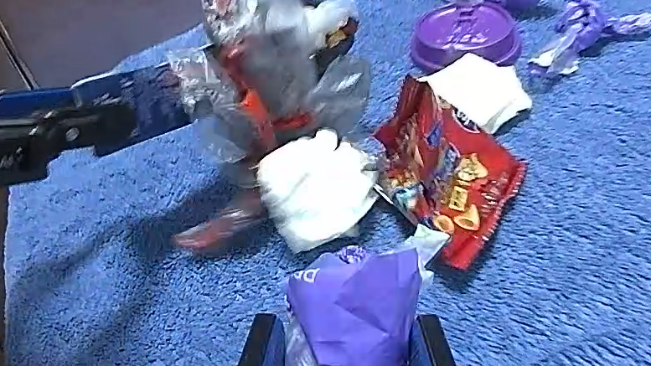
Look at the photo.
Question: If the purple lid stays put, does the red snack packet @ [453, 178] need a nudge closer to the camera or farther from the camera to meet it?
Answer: farther

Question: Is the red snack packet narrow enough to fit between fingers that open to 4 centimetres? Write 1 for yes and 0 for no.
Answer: 0

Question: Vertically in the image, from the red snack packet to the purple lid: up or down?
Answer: up

